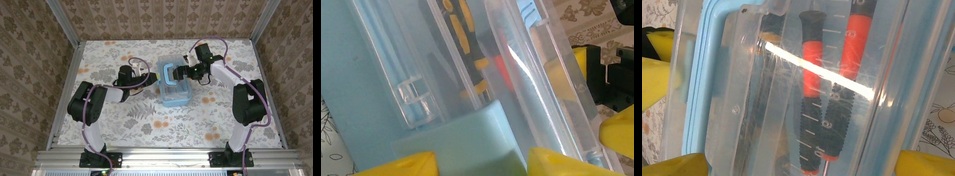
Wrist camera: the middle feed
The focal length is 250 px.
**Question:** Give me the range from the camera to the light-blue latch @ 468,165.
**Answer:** Close to 4 inches.

